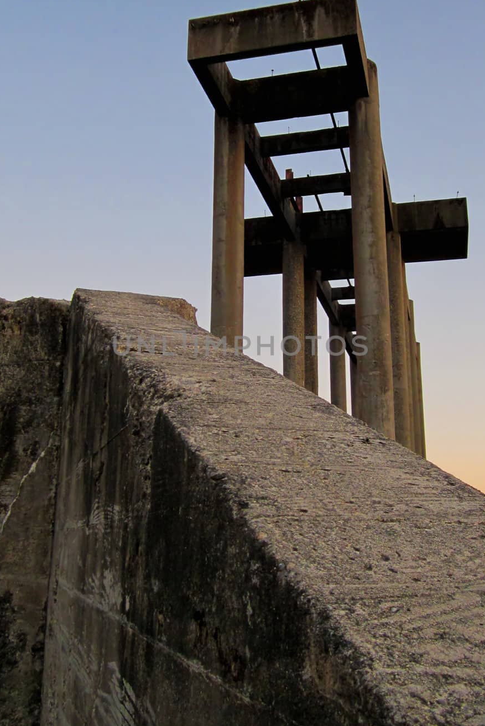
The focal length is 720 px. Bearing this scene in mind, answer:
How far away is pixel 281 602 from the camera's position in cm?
138

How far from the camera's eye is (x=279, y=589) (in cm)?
140

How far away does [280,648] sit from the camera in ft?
4.50

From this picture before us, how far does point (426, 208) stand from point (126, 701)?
15942 mm

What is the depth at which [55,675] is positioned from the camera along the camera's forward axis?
2973mm

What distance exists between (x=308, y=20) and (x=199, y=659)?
11.6 meters

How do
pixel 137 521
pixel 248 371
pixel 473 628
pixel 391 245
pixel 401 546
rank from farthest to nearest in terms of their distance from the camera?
pixel 391 245, pixel 248 371, pixel 137 521, pixel 401 546, pixel 473 628

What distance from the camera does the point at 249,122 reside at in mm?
13355

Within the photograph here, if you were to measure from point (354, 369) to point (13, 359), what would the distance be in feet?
85.4

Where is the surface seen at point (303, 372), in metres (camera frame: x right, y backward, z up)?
(1.44, -16.83, -0.23)

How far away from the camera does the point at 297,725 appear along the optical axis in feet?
4.26

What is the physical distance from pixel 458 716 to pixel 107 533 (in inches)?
59.8

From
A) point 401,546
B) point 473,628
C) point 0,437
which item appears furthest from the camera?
point 0,437

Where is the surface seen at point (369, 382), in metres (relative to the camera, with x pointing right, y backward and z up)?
(2.24, -12.66, -0.34)

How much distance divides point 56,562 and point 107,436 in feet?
3.12

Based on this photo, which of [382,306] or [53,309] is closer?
[53,309]

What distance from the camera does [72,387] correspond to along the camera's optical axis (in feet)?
10.7

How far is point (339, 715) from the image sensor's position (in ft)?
3.95

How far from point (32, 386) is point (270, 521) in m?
2.24

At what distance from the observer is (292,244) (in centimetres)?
1693

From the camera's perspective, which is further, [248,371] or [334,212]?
[334,212]

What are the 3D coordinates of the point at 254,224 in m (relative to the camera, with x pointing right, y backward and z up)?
(0.29, -17.16, 3.33)

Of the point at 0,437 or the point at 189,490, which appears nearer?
the point at 189,490
